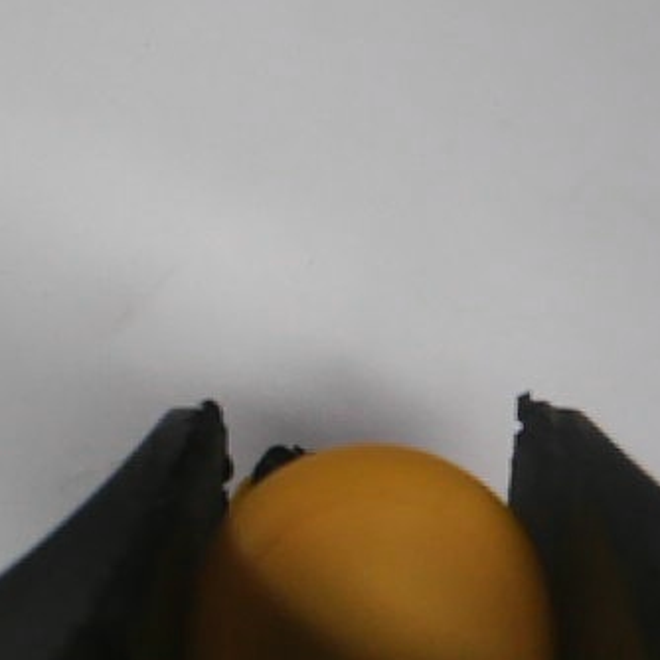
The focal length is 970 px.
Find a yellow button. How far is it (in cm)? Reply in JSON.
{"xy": [374, 603], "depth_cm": 10.1}
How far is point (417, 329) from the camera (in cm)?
19.3
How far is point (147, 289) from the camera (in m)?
0.187
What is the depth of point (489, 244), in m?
0.199
